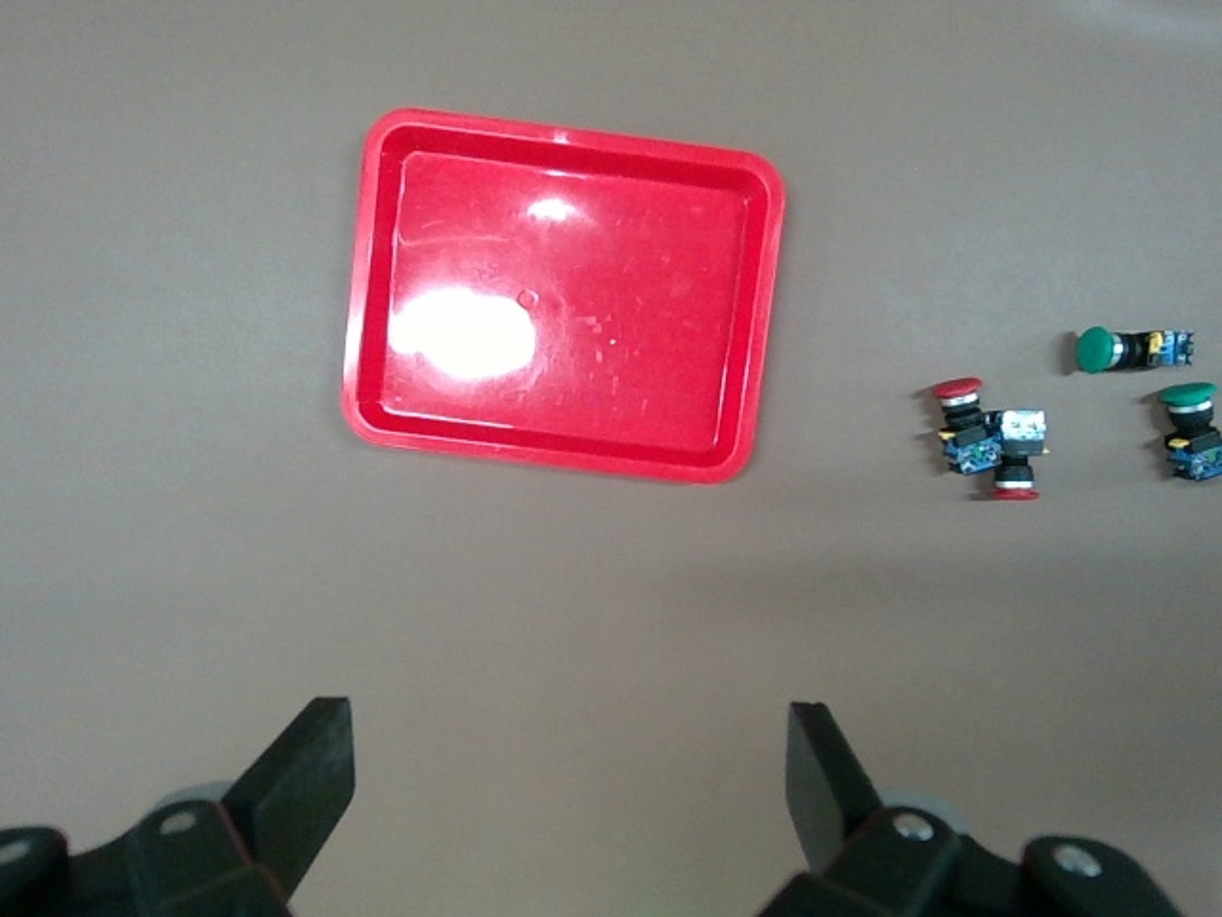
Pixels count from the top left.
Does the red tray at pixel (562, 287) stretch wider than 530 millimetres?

no

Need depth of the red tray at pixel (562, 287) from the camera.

613 millimetres

